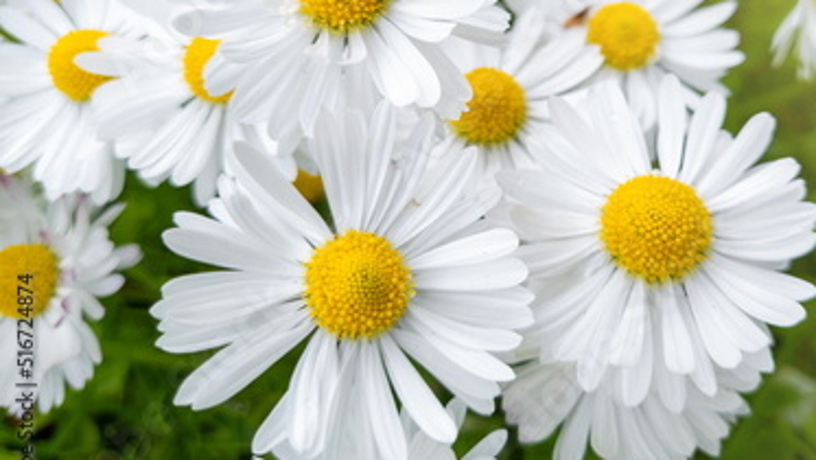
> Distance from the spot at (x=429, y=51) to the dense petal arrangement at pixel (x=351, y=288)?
approx. 17 millimeters
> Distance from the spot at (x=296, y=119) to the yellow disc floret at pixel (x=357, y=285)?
approx. 12 millimeters
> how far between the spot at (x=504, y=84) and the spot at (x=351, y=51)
approx. 15 millimeters
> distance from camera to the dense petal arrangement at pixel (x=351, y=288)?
approx. 103 millimeters
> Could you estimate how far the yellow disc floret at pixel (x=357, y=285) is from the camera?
approx. 103 millimeters
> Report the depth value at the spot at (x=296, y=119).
approx. 105 millimeters
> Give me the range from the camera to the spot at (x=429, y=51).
approx. 107 millimeters
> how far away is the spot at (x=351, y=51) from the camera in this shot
approx. 106 millimeters
